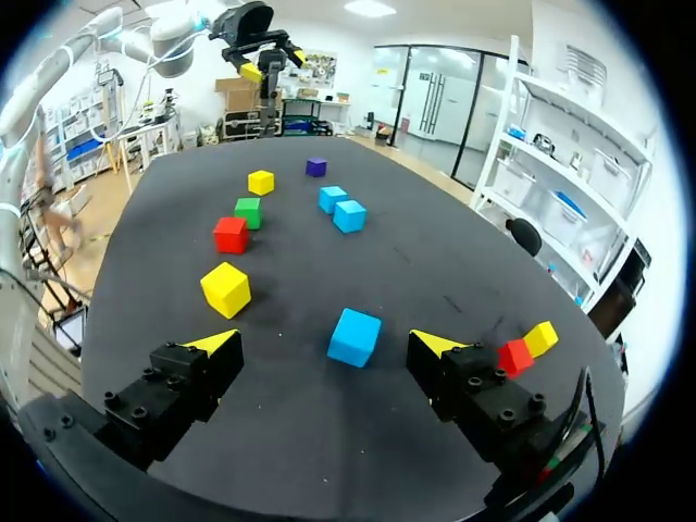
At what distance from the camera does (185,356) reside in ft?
0.200

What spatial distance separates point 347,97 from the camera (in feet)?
13.188

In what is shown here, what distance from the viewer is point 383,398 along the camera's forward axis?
0.142 m

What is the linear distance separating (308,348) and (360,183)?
0.357 m

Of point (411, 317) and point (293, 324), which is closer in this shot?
point (293, 324)

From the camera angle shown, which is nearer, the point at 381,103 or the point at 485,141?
the point at 485,141

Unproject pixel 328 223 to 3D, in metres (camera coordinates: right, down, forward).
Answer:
(-0.004, -0.039, 0.313)

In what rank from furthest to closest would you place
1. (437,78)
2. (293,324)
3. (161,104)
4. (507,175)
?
1. (437,78)
2. (161,104)
3. (507,175)
4. (293,324)

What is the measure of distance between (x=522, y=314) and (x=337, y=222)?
28.7 cm

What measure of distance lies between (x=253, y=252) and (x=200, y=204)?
15.5 cm

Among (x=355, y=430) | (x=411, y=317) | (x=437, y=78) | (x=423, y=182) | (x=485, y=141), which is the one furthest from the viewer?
(x=437, y=78)

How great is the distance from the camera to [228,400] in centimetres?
12.5

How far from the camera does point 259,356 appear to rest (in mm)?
158

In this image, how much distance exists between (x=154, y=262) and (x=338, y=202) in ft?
0.807

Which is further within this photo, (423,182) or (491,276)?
(423,182)

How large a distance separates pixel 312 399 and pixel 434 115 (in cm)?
424.6

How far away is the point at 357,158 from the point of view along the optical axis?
0.583m

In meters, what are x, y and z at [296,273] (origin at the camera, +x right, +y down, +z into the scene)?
(-0.037, 0.022, 0.233)

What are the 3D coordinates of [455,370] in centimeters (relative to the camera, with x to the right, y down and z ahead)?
(4.2, 4.0, 6.2)

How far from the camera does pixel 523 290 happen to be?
9.96 inches

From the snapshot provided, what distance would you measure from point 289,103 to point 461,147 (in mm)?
3046

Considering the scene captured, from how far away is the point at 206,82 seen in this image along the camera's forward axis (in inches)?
102.01

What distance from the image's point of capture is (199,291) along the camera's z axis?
194mm
